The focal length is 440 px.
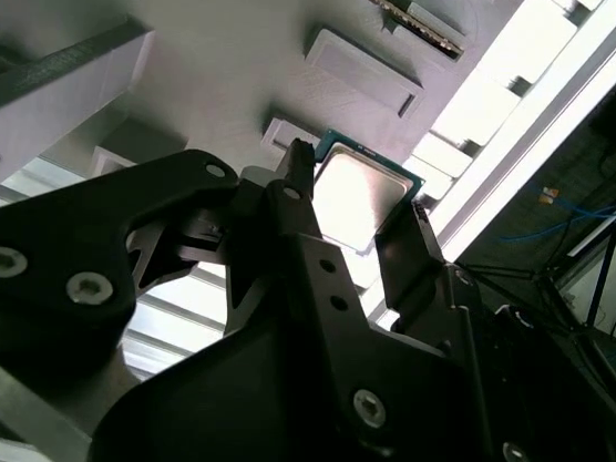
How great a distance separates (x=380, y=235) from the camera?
6.10 inches

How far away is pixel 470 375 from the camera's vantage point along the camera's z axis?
0.265 ft

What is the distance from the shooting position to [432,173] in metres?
0.251

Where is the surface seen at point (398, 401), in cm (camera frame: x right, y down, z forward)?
(1.4, 2.7, 6.9)

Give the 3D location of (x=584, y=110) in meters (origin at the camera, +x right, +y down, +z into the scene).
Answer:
(0.148, -0.065, 0.227)

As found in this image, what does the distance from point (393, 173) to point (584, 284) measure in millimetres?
1305

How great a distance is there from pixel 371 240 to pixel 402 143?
9.7 cm

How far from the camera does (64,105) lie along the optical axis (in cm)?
15.3

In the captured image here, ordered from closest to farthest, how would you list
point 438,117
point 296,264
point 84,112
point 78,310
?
point 78,310 → point 296,264 → point 84,112 → point 438,117

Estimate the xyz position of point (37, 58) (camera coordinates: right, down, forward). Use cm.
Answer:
(-13.2, -8.5, 21.5)

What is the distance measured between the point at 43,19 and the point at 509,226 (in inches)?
51.30

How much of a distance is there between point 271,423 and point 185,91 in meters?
0.195

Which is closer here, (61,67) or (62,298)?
(62,298)

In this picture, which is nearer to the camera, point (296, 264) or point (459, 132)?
point (296, 264)

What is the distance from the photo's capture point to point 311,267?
0.086 m

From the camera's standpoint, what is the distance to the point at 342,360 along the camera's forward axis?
0.228 feet

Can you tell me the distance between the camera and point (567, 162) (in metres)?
1.157

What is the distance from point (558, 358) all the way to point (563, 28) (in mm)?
178

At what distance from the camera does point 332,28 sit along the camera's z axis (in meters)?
0.202

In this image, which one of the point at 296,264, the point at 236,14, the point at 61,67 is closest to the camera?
the point at 296,264

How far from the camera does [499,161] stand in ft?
0.808

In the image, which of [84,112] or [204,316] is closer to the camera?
[84,112]

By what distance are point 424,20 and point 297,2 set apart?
0.193 ft
